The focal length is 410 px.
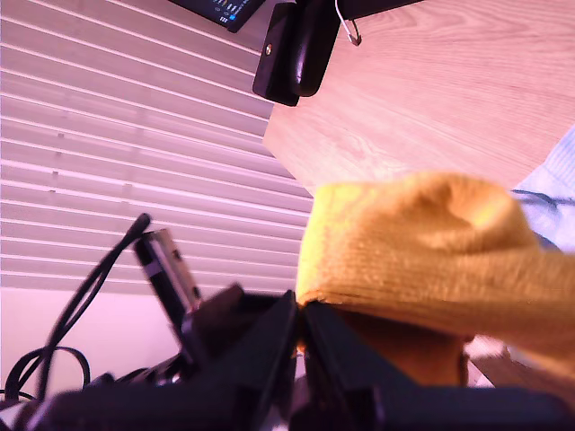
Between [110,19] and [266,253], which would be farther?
[266,253]

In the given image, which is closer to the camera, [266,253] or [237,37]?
[237,37]

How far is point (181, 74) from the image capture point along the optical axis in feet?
2.47

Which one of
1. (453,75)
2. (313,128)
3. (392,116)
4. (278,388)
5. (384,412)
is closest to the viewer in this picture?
(384,412)

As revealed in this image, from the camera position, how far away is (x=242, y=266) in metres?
1.04

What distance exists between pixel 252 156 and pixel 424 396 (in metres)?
0.86

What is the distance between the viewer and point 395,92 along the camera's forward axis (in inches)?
19.54

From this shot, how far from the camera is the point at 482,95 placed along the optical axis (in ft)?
1.27

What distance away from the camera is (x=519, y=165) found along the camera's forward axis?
1.128 feet

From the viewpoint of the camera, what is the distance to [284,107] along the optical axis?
0.78 meters

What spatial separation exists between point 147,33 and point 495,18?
55.6cm

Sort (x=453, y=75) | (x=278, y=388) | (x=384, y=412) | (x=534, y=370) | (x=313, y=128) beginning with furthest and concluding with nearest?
(x=313, y=128) → (x=453, y=75) → (x=534, y=370) → (x=278, y=388) → (x=384, y=412)

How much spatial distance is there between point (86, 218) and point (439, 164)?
2.387 feet

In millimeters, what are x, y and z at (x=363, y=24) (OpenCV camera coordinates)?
(98, -273, 576)

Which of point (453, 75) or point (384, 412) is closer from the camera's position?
point (384, 412)

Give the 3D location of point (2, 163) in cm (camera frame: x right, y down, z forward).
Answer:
(-53.3, -9.9, 74.5)

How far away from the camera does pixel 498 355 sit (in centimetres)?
33.9

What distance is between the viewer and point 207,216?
3.075 ft

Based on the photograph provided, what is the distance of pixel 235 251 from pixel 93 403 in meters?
0.97

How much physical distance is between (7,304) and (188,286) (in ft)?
3.05

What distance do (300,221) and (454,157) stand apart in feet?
2.09

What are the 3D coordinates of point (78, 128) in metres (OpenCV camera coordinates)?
(-0.396, -0.164, 0.752)

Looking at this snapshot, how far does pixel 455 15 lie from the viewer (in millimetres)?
428
